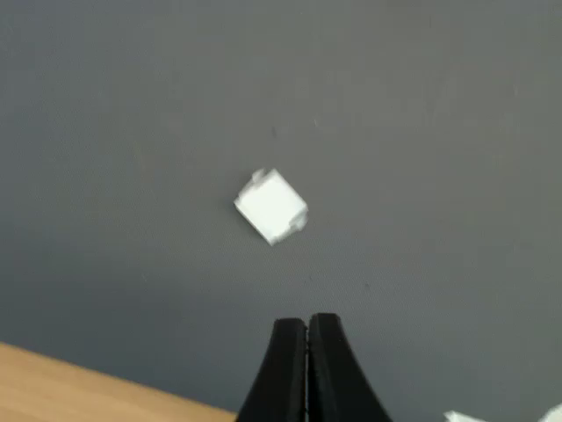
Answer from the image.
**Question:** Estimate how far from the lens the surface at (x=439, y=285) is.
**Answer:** 0.253 m

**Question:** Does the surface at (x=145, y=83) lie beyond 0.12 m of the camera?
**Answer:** yes

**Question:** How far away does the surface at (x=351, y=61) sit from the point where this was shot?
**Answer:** 0.250 m

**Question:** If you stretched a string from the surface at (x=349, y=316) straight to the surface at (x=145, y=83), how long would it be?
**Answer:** 0.147 m

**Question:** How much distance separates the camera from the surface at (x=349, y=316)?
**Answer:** 0.255 m

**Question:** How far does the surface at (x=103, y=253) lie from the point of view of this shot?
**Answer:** 0.256 m

